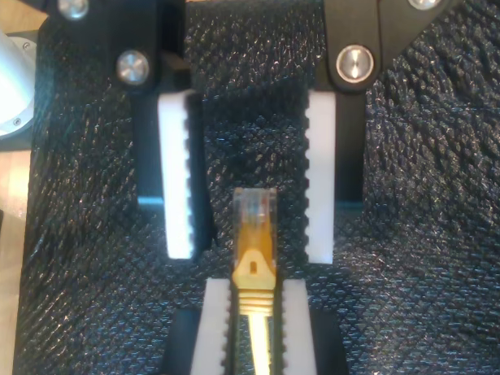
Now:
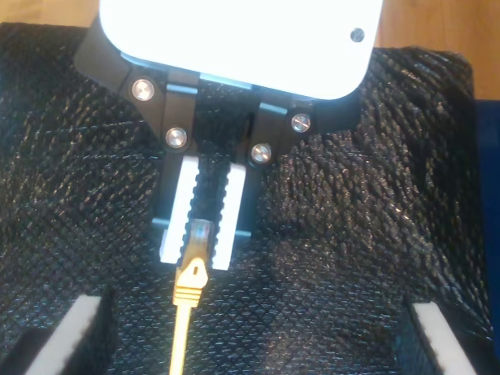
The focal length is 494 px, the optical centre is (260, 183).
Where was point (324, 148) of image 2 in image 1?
[420, 106]
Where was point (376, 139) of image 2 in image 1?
[486, 87]
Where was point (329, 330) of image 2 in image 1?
[447, 326]
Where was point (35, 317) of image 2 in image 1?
[112, 325]
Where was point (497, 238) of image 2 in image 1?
out of view
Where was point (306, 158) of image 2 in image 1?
[397, 120]
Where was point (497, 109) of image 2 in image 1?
out of view
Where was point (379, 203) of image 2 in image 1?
[497, 166]
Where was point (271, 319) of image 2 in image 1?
[372, 315]
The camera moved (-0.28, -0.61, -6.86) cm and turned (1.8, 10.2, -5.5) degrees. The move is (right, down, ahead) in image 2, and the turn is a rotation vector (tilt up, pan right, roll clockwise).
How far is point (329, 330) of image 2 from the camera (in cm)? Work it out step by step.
Match in image 1: (447, 326)
Lens distortion: small
Without the rotation = (447, 326) rotated by (-1.8, -10.2, 5.5) degrees = (339, 348)
Disparity in y = 348 - 330 = 18 px
Pixels from centre = 348 - 183 = 165 px
Depth = (focal length * move down - pixels from centre * move ahead) / disparity = (494 * (-0.61) - 165 * (-6.86)) / 18 = (-301.34 - (-1131.9)) / 18 = 830.56 / 18 = 46.1 cm
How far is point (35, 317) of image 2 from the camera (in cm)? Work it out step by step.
Match in image 1: (112, 325)
Lens distortion: small
Without the rotation = (112, 325) rotated by (-1.8, -10.2, 5.5) degrees = (-8, 333)
Disparity in x = -8 - 35 = -43 px
Pixels from centre = -8 - 260 = -268 px
Depth = (focal length * move right - pixels from centre * move ahead) / disparity = (494 * (-0.28) - (-268) * (-6.86)) / (-43) = (-138.32 - 1838.48) / (-43) = -1976.8 / (-43) = 46.0 cm
